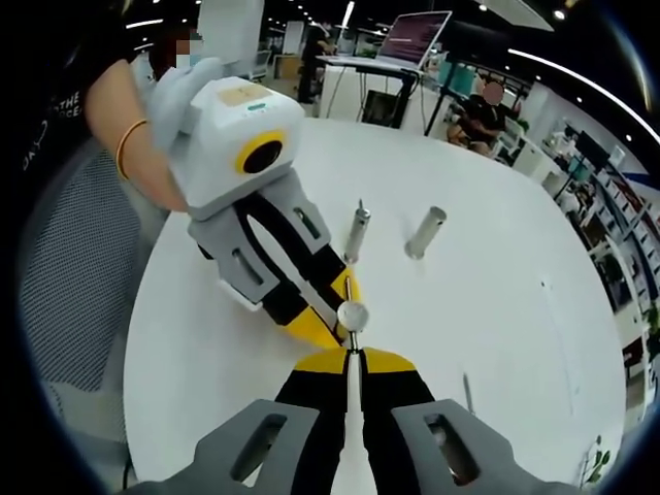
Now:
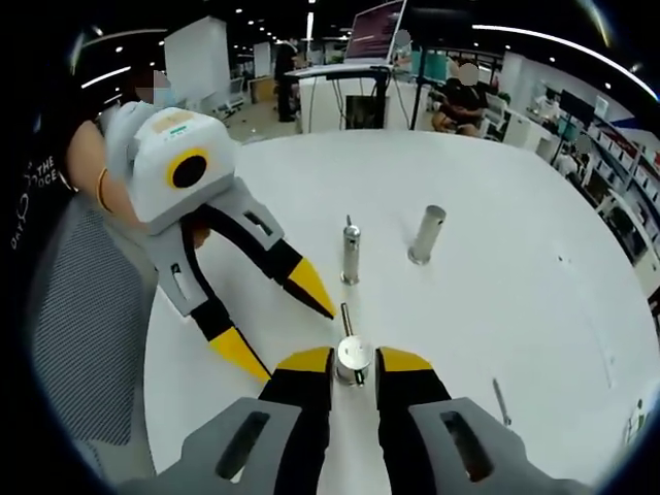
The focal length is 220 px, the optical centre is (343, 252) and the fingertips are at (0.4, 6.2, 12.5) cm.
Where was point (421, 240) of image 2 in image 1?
[419, 236]
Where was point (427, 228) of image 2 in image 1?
[427, 225]
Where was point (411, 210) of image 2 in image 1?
[415, 210]
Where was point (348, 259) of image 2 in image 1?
[352, 239]
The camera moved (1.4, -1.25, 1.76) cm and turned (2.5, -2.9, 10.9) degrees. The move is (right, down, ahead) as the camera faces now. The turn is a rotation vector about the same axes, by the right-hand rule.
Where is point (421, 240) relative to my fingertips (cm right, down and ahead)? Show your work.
Same point in image 1: (419, 236)
Lens distortion: too large to triangulate
Depth ≈ 20.4 cm
Right of the camera ≈ 7.6 cm
Down from the camera ≈ -1.1 cm
Offset = (right, down, depth) - fingertips = (7.6, -1.1, 20.4) - (0.4, 6.2, 12.5) = (7.2, -7.3, 7.9) cm
Between the fingers? no
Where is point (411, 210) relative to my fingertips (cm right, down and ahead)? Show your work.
Same point in image 1: (415, 210)
Lens distortion: small
With the camera's turn undone = (415, 210) rotated by (-2.5, 2.9, -10.9) degrees = (418, 205)
Parallax in x = 418 - 411 = 7 px, too small to triangulate
Depth ≈ 28.1 cm
Right of the camera ≈ 9.2 cm
Down from the camera ≈ -5.6 cm
Offset = (right, down, depth) - fingertips = (9.2, -5.6, 28.1) - (0.4, 6.2, 12.5) = (8.8, -11.8, 15.6) cm
Between the fingers? no
